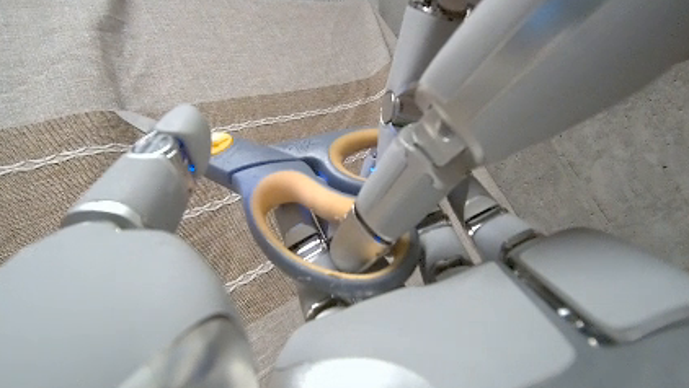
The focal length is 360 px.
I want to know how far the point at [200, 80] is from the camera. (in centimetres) 62.0 centimetres.
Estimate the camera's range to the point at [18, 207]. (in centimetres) 39.9 centimetres.
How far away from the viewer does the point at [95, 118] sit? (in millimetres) 489 millimetres.
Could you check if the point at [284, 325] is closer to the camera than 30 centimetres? No.
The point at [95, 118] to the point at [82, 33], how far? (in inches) 5.5 inches.
